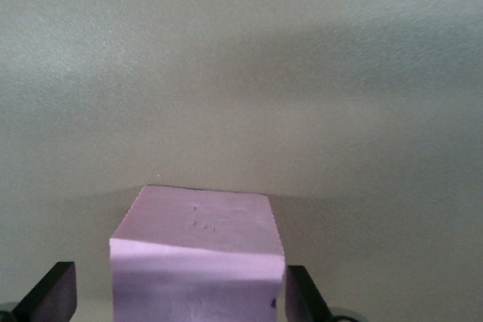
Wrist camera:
my fingertips and the pink block: how far apart?
A: 3 cm
B: 6 cm
C: 4 cm
C
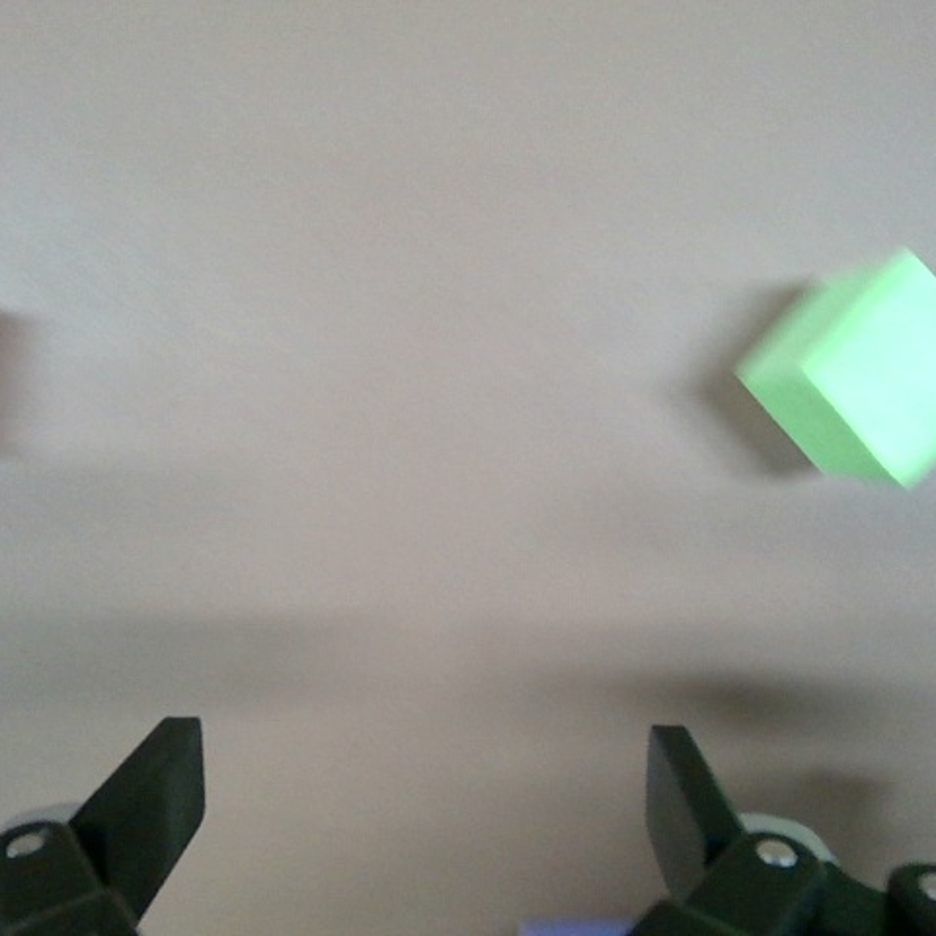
my fingertips and the green block: how far apart?
A: 33 cm
B: 21 cm
B
